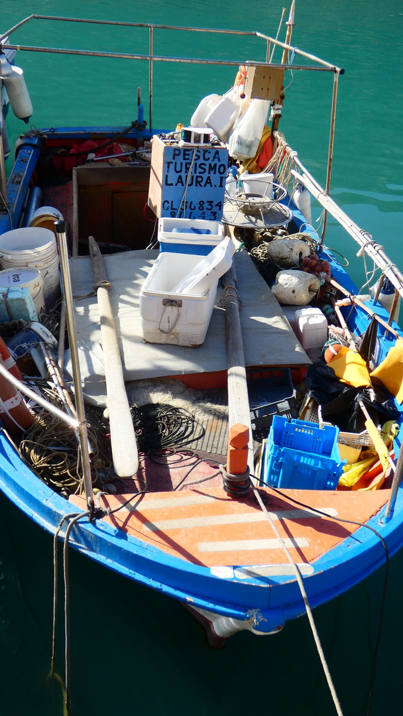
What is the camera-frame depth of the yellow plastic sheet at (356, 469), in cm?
396.8
